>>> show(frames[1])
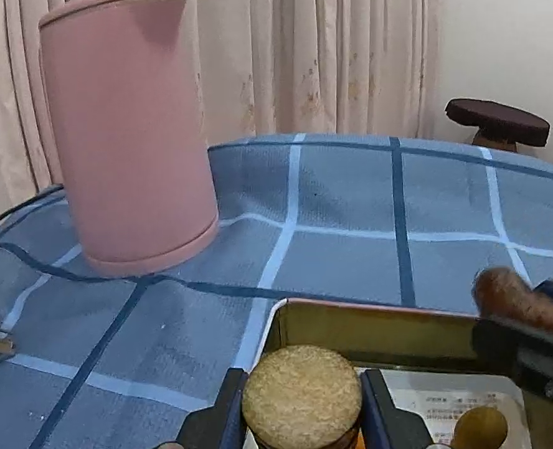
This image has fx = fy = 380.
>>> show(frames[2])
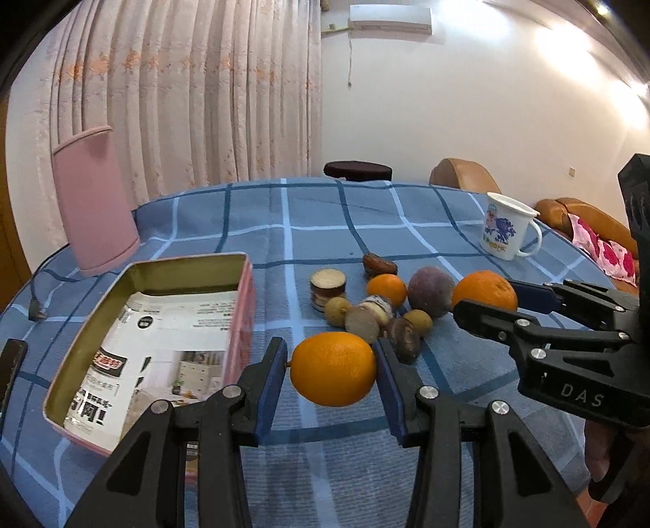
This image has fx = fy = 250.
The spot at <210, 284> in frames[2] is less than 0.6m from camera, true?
Yep
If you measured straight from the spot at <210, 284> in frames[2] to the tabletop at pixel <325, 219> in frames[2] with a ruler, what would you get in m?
The tabletop at pixel <325, 219> in frames[2] lies at a distance from the spot at <210, 284> in frames[2] of about 0.228m.
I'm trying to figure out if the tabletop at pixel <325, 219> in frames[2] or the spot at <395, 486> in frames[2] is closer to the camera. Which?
The nearer to the camera, of the tabletop at pixel <325, 219> in frames[2] and the spot at <395, 486> in frames[2], is the spot at <395, 486> in frames[2].
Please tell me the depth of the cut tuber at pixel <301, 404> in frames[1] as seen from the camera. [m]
Measured from the camera, the cut tuber at pixel <301, 404> in frames[1] is 0.094m away.
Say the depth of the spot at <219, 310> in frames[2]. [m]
The camera's distance to the spot at <219, 310> in frames[2] comes out to 0.228m.
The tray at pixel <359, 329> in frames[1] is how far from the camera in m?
The distance between the lens and the tray at pixel <359, 329> in frames[1] is 0.199m.
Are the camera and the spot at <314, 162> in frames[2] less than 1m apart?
Nope
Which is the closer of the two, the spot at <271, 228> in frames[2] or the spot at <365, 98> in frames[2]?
In the comparison between the spot at <271, 228> in frames[2] and the spot at <365, 98> in frames[2], the closer to the camera is the spot at <271, 228> in frames[2].
